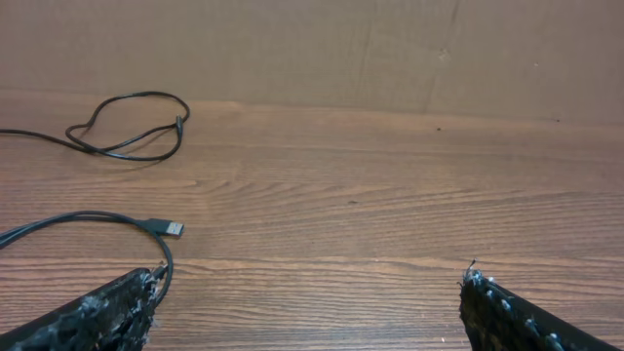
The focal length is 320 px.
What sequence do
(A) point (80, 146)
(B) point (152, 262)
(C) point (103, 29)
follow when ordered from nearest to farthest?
(B) point (152, 262), (A) point (80, 146), (C) point (103, 29)

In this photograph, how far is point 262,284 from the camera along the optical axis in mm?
283

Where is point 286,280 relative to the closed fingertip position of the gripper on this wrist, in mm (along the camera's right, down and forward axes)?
(-24, 61, 193)

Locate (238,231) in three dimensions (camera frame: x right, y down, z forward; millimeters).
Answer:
(-78, 58, 332)

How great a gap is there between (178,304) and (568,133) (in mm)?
755

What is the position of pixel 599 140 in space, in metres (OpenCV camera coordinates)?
(0.561, -0.070, 0.614)

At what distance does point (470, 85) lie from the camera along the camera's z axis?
62.4cm

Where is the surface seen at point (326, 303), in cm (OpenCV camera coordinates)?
(1.1, 11.0, 27.3)

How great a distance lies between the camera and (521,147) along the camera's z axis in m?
0.56

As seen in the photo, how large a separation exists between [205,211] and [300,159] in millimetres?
159

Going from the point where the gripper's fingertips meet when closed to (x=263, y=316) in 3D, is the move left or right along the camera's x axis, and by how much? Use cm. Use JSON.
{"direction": "left", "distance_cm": 3.9}

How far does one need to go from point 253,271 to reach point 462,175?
33.6 cm

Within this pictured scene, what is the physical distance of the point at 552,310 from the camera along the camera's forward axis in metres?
0.29

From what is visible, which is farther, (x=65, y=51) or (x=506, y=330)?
(x=65, y=51)

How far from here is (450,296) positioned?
290 millimetres

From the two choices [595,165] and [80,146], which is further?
[595,165]

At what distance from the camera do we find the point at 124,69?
0.56m

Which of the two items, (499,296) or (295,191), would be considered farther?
(295,191)

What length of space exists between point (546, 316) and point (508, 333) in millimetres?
11

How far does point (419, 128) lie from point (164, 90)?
0.48 meters

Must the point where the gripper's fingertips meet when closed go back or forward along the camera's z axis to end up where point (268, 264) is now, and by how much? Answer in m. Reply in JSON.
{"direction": "forward", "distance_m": 0.205}

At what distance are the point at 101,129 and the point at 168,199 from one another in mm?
212

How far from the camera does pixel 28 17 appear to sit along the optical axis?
0.50 m

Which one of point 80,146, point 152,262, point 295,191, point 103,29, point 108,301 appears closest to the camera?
point 108,301

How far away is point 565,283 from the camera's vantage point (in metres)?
0.32

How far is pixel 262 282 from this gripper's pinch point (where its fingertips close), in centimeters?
20.4

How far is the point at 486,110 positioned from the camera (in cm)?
65.7
